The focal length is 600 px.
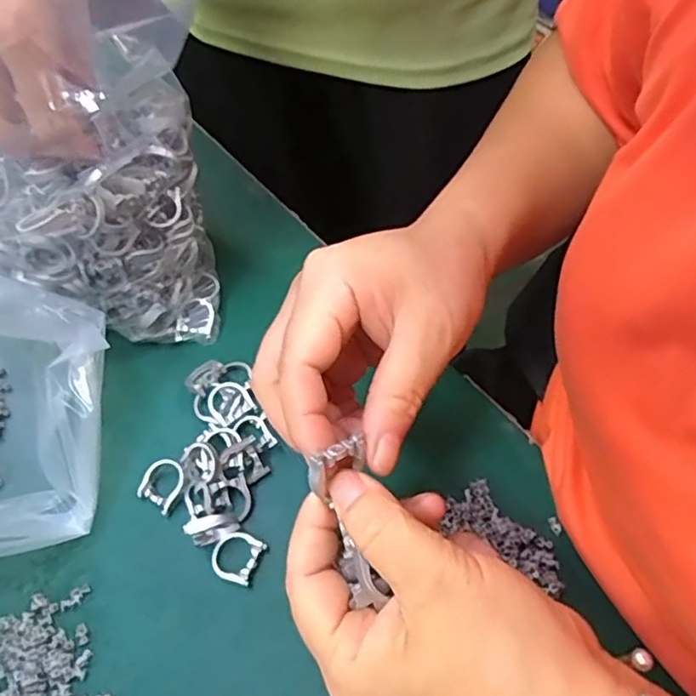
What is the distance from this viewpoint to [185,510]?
0.310 metres

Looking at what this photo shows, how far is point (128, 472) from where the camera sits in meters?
0.319

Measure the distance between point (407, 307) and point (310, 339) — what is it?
3.9 centimetres

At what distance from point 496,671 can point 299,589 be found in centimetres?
6.8

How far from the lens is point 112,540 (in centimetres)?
30.3

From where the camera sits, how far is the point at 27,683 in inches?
10.33

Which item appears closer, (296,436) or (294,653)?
(296,436)

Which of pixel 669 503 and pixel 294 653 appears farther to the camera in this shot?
pixel 294 653

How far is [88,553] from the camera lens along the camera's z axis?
0.983 ft

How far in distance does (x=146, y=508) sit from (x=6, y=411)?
0.113 meters

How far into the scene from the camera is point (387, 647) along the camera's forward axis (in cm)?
18.5

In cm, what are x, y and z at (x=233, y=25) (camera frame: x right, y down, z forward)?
(-8.1, -22.8, 42.6)

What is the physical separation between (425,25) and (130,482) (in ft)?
1.082

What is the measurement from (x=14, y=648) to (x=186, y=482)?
0.103 meters

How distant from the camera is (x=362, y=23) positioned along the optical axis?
397 mm

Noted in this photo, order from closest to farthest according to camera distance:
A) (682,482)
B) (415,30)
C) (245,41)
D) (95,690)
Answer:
(682,482) → (95,690) → (415,30) → (245,41)

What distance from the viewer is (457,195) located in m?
0.273

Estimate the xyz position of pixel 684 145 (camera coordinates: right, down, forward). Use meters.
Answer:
(0.099, -0.060, 0.178)

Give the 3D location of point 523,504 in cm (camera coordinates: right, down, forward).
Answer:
(8.7, 7.7, 29.7)

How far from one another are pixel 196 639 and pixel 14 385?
19.3 cm

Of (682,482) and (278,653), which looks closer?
(682,482)

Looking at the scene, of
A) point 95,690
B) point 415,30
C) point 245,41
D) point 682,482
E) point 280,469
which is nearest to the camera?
point 682,482

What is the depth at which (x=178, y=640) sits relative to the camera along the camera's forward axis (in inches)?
10.83
